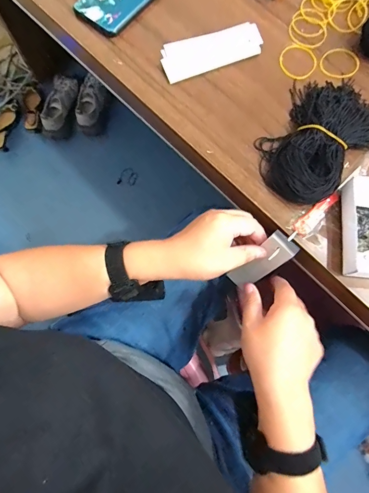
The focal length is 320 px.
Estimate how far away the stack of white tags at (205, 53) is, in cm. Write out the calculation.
Edge pixels: (162, 66), (259, 32)
Real span ≈ 13.3 cm
Apparent span = √((259 − 162)² + (66 − 32)²) = 103 px
Distance = focal length × real span ÷ apparent span = 320 × 13.3 ÷ 103 = 41.3 cm
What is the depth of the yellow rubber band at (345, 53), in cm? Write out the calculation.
Edge pixels: (318, 63), (360, 63)
Real span ≈ 5.3 cm
Apparent span = 360 − 318 = 42 px
Distance = focal length × real span ÷ apparent span = 320 × 5.3 ÷ 42 = 40.4 cm
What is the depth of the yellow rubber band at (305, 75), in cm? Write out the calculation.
Edge pixels: (278, 62), (317, 62)
Real span ≈ 5.0 cm
Apparent span = 317 − 278 = 39 px
Distance = focal length × real span ÷ apparent span = 320 × 5.0 ÷ 39 = 41.0 cm
